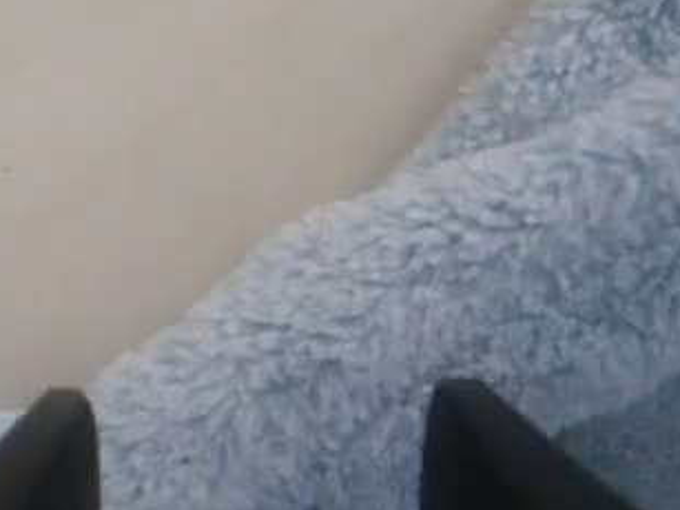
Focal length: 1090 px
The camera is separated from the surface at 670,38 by 5.7 inches.
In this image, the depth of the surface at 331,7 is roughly 6.2 inches.
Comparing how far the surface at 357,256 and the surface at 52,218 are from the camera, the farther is the surface at 52,218.
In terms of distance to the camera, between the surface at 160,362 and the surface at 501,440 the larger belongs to the surface at 160,362.
